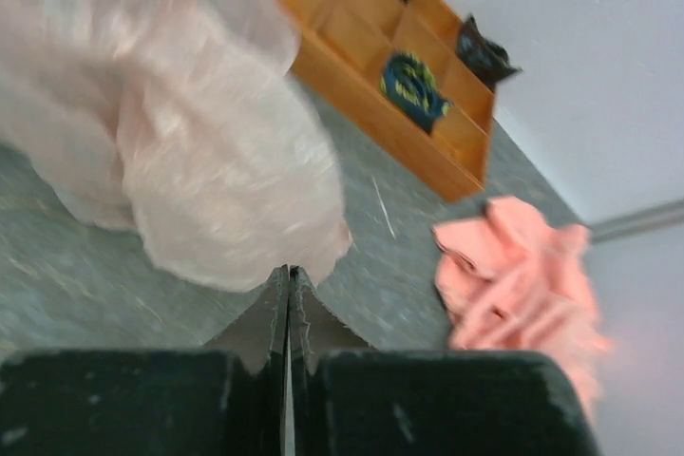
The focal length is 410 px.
fingertips to the trash bag @ 140,92 (millimetres): 93
